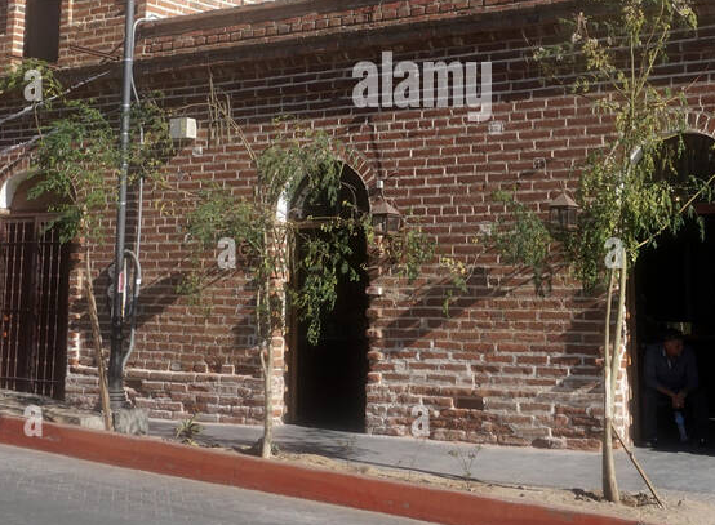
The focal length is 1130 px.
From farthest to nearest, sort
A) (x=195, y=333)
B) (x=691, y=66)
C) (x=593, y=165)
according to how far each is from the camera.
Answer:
(x=195, y=333), (x=691, y=66), (x=593, y=165)

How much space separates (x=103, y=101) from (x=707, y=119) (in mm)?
7355

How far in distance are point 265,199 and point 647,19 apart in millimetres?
3488

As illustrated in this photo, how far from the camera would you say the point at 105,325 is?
13.4 meters

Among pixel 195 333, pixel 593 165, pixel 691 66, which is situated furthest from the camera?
pixel 195 333

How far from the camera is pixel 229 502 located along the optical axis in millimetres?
8901

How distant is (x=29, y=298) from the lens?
14347mm

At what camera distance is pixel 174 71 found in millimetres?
12961

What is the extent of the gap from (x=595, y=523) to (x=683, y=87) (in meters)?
4.04

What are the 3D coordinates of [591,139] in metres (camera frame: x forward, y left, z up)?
(10.01, -2.10, 1.10)

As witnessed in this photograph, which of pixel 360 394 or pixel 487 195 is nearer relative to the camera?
pixel 487 195

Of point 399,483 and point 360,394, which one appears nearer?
point 399,483

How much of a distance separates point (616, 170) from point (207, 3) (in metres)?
8.04

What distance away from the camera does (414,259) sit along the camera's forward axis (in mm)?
9778

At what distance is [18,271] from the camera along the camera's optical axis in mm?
14456

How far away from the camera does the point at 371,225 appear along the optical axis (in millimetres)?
10748

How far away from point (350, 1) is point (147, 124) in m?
2.62

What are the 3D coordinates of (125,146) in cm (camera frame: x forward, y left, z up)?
(1103, 223, 113)

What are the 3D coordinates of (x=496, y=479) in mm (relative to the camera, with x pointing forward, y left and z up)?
(8823, -1066, -1641)

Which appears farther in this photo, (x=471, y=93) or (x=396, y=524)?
(x=471, y=93)

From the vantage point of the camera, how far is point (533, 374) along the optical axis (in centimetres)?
1029

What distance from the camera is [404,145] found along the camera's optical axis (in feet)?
36.8

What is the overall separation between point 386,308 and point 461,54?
2603 mm
